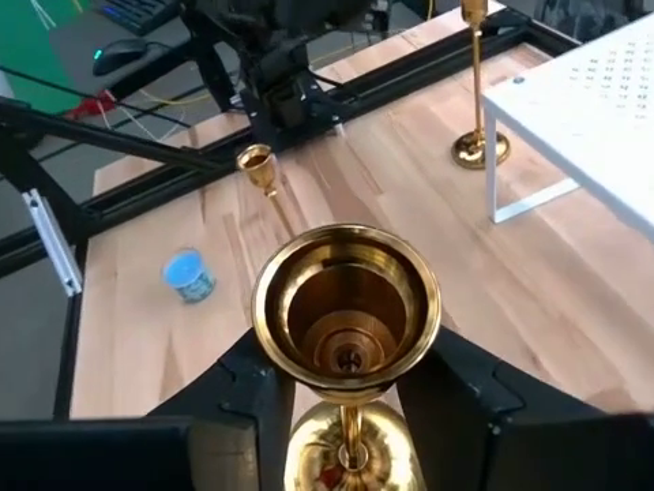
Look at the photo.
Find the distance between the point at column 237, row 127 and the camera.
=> roughly 74.2 centimeters
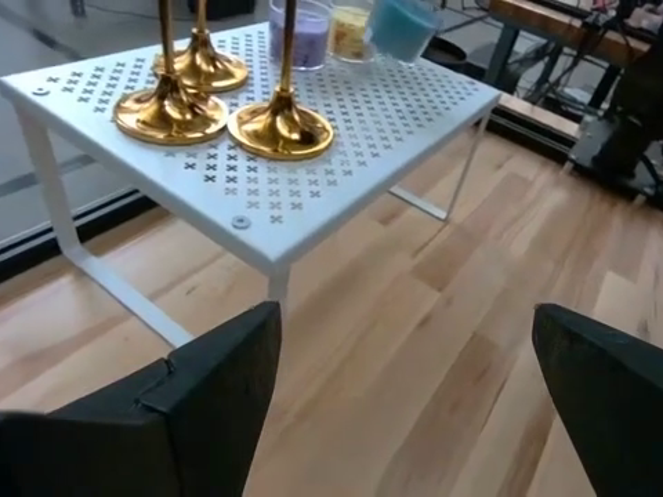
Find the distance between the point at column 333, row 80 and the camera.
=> roughly 40.5 centimeters
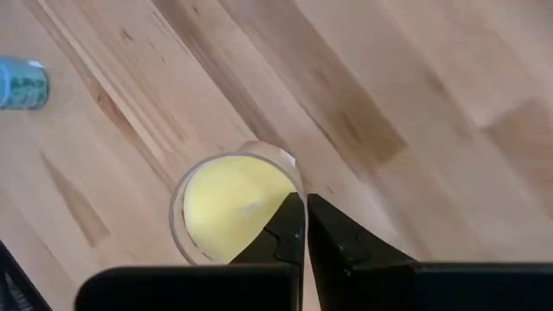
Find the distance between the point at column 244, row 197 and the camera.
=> roughly 11.2 centimeters
